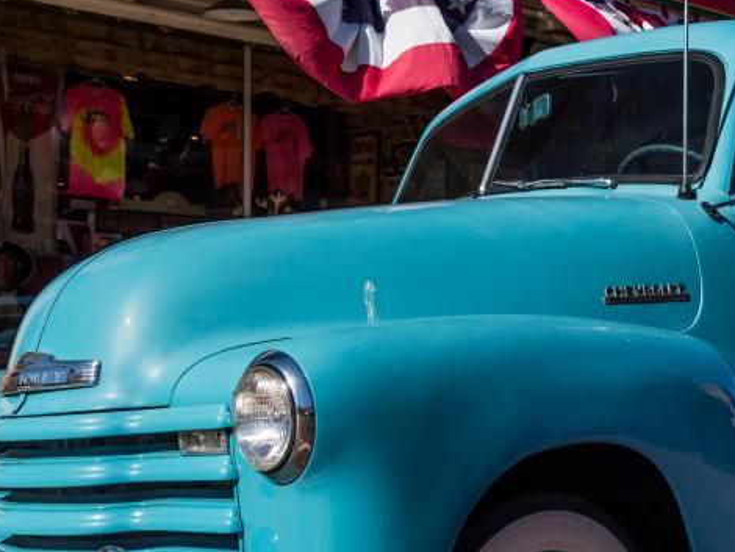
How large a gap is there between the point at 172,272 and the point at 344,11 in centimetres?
371

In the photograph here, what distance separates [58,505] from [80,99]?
6278 millimetres

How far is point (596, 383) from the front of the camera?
326 centimetres

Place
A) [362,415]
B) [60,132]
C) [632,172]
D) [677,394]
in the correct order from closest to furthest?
[362,415]
[677,394]
[632,172]
[60,132]

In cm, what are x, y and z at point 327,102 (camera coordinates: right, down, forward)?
(-30, -133, 1072)

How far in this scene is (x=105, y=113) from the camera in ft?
30.9

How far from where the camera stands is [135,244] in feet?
12.3

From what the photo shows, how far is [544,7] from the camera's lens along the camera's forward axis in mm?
8298

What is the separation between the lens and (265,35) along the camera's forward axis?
394 inches

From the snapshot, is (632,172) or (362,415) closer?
(362,415)

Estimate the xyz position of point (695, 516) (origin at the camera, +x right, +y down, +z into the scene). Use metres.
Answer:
(0.83, 0.61, 3.45)

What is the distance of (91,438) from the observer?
3.28 meters

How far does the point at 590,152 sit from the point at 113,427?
1.95 meters

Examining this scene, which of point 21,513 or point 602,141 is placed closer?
point 21,513

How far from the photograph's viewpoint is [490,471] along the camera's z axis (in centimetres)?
302

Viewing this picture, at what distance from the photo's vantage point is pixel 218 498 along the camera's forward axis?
10.0 ft

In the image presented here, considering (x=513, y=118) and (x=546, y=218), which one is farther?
(x=513, y=118)

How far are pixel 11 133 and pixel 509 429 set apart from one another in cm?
644

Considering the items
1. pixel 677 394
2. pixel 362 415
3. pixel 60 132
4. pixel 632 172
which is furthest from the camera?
pixel 60 132

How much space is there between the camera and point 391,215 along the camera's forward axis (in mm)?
3773

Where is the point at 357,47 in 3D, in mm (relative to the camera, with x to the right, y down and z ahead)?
(-45, -1128, 6914)

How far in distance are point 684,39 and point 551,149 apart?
0.58 m

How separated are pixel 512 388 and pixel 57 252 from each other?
6.44 m
